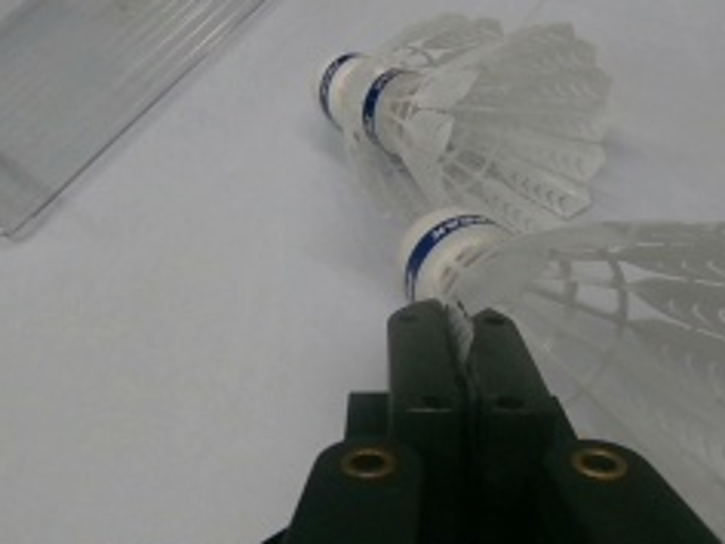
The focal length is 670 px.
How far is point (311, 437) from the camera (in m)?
0.189
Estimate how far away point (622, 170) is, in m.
0.205
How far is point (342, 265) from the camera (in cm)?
21.6
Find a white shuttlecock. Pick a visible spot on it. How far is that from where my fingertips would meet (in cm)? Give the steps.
Where the fingertips would meet: at (444, 379), depth ≈ 11.2 cm
White shuttlecock: at (471, 127), depth ≈ 19.4 cm
Forward = object depth − fingertip depth = 19.4 − 11.2 = 8.2 cm
Right of the fingertips ≈ 1.4 cm
Down from the fingertips ≈ -6.9 cm
Distance = √(forward² + right² + down²) = √(8.2² + 1.4² + (-6.9)²) = 10.8 cm
